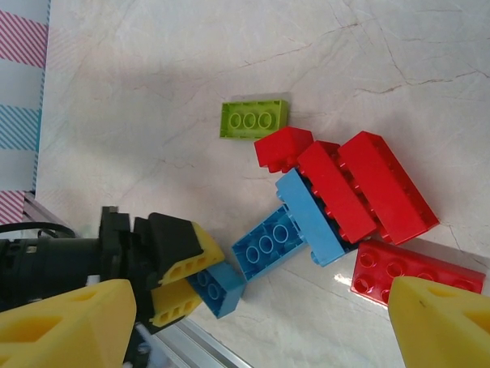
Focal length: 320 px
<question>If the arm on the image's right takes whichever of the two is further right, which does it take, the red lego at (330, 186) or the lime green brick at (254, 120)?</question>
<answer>The red lego.</answer>
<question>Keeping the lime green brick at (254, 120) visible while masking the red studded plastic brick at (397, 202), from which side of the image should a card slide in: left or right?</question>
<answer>Right.</answer>
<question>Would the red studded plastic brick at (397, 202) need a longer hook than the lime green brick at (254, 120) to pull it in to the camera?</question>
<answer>No.</answer>
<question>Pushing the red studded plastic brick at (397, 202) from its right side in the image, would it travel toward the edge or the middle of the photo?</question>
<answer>The middle.</answer>
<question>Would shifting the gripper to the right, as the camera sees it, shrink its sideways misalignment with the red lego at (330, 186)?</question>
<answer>Yes.</answer>
